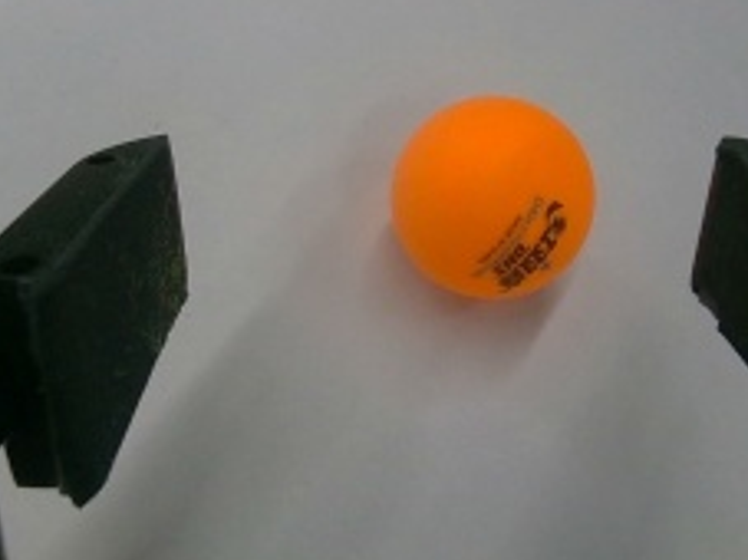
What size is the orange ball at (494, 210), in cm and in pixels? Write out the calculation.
Actual span ≈ 3.8 cm
Opposite edges: (494, 97), (494, 298)
Span in pixels = 298 - 97 = 201 px
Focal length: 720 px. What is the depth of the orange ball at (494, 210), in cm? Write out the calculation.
Distance = focal length × actual span / span in pixels = 720 × 3.8 / 201 = 13.6 cm
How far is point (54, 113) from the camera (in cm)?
15.6
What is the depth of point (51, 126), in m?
0.155
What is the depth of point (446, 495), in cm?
13.5
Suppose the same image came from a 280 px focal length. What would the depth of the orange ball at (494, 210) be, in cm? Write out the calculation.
Distance = focal length × actual span / span in pixels = 280 × 3.8 / 201 = 5.3 cm
